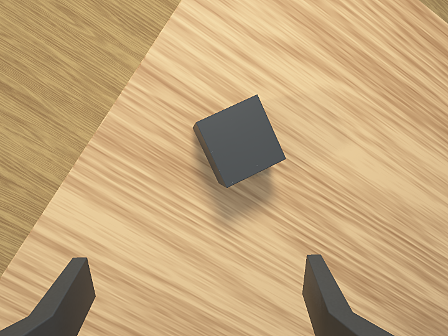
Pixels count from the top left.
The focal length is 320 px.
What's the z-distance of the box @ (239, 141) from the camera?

Approx. 36 cm.

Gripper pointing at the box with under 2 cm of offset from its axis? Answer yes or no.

No.

